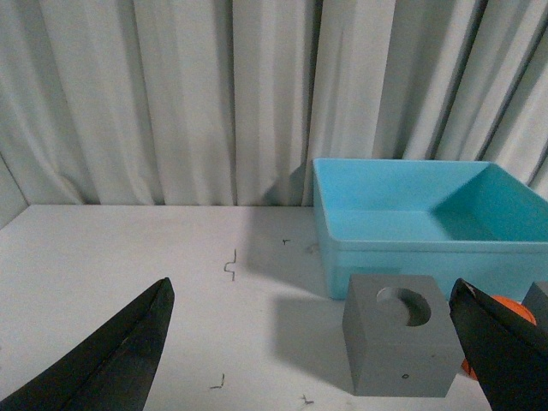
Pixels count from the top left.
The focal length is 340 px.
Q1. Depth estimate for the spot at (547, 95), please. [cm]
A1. Roughly 52.8 cm.

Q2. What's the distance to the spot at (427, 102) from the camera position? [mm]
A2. Its depth is about 536 mm.

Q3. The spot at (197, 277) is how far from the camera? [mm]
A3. The camera is 483 mm from the spot at (197, 277).

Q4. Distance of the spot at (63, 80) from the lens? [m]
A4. The camera is 0.502 m from the spot at (63, 80).

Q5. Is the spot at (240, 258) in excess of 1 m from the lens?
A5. No.

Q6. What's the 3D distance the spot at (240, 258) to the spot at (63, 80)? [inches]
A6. That's roughly 14.7 in.

